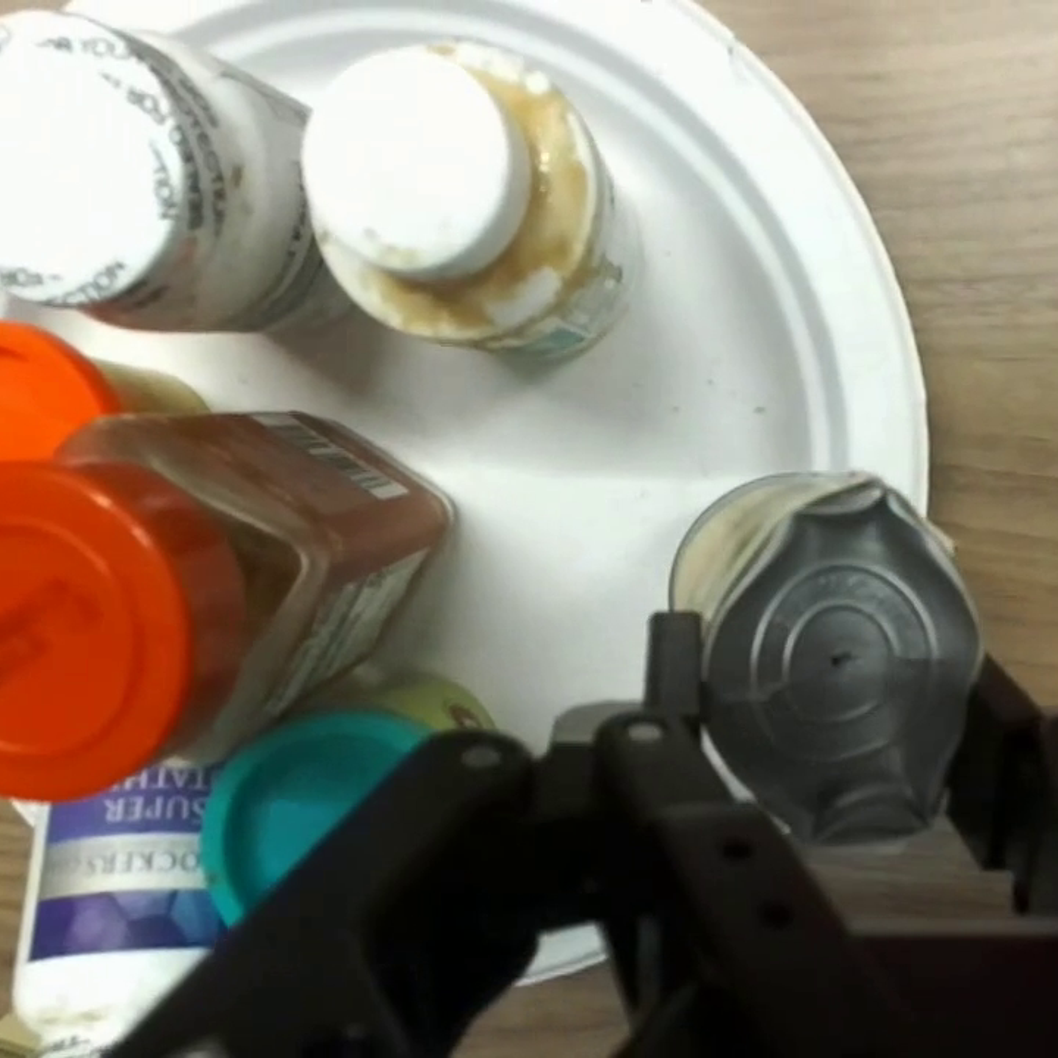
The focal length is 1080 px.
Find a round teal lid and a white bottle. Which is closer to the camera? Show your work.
Round teal lid: pixel (315, 766), depth ≈ 18.8 cm
White bottle: pixel (478, 229), depth ≈ 13.1 cm
Comparison: 13.1 < 18.8
Closer: white bottle
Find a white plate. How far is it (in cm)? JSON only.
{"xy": [745, 384], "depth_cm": 22.2}
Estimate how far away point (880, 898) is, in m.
0.234
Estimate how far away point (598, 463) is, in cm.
22.9
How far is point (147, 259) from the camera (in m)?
0.150
